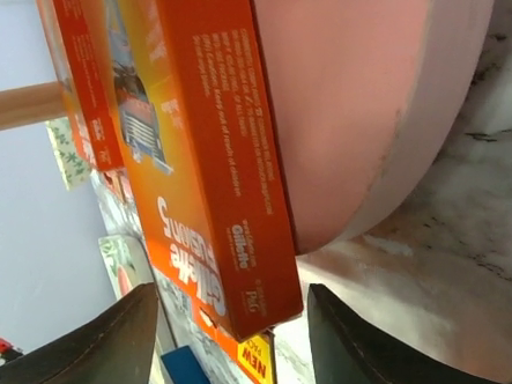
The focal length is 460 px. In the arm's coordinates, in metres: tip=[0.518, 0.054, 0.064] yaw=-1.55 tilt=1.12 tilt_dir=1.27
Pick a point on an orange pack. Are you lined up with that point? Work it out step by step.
Orange pack: pixel (169, 22)
Where the gripper would land if it went straight down: (231, 293)
Gap right in the picture ≈ -0.012 m
Gap up in the picture ≈ 0.080 m
Picture right, in the arm's axes = (cos(yaw), sin(yaw)) = (cos(-1.55), sin(-1.55)) = (0.021, -1.000)
Picture up, in the arm's axes = (-sin(yaw), cos(yaw)) = (1.000, 0.021)
Move = gap right · picture right + gap up · picture up = -0.012 · (0.021, -1.000) + 0.080 · (1.000, 0.021) = (0.080, 0.014) m
New position = tip + move = (0.518, 0.054) + (0.080, 0.014) = (0.598, 0.068) m
Distance to move = √(0.080² + 0.014²) = 0.081 m
Lined up (within 0.02 m)? 0.081 ≥ 0.02, so no
